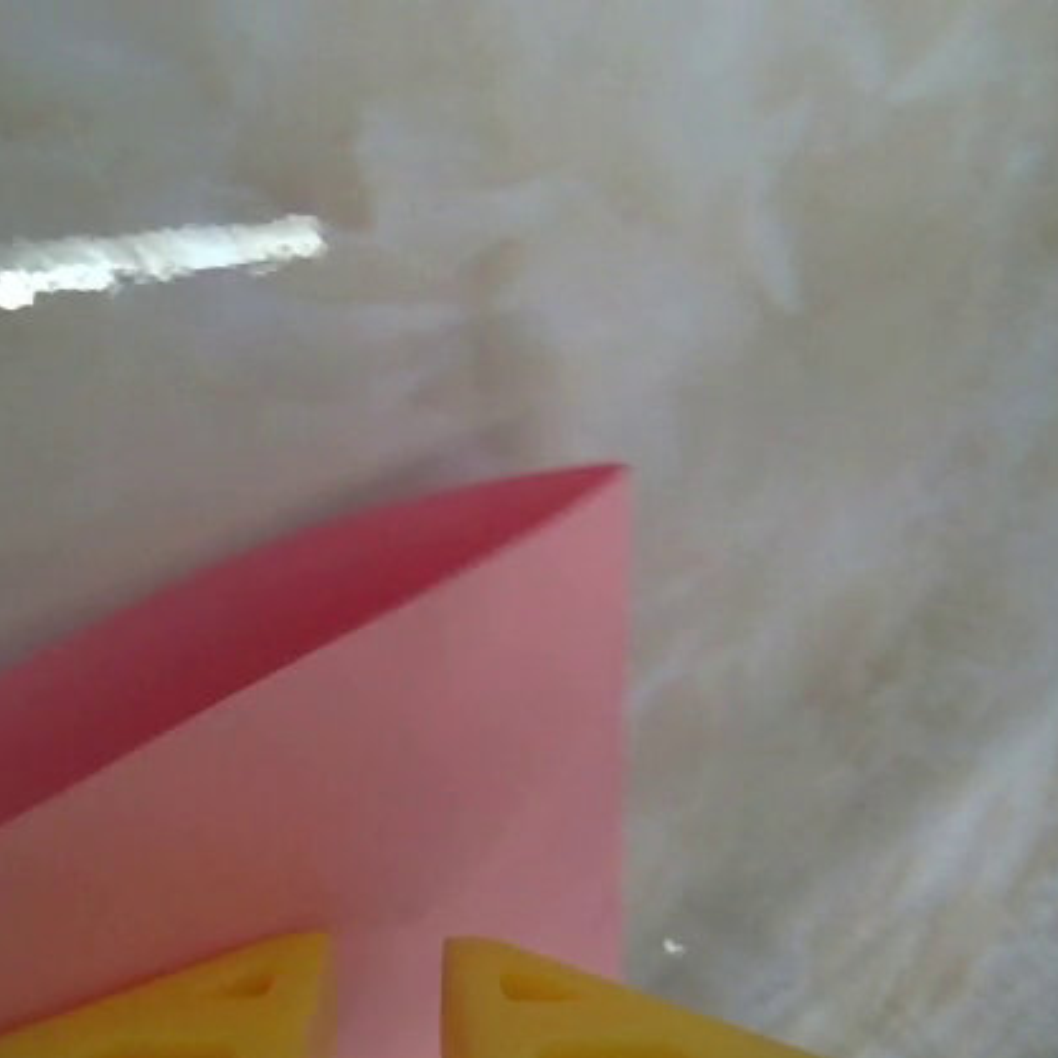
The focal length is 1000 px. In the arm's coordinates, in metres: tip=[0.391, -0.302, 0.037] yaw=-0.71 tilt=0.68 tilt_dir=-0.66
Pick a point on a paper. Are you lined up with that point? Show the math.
Paper: pixel (424, 762)
Spot straight below the gripper: (360, 954)
Offset right in the picture ≈ 0.008 m
Offset up in the picture ≈ 0.019 m
Picture right, in the arm's axes = (cos(yaw), sin(yaw)) = (cos(-0.71), sin(-0.71)) = (0.758, -0.652)
Picture up, in the arm's axes = (-sin(yaw), cos(yaw)) = (0.652, 0.758)
Move = offset right × picture right + offset up × picture up = 0.008 × (0.758, -0.652) + 0.019 × (0.652, 0.758) = (0.018, 0.009) m
New position = tip + move = (0.391, -0.302) + (0.018, 0.009) = (0.409, -0.293) m
Length of the move = √(0.018² + 0.009²) = 0.02012 m
Lined up (within 0.02 m)? 0.02012 ≥ 0.02, so no
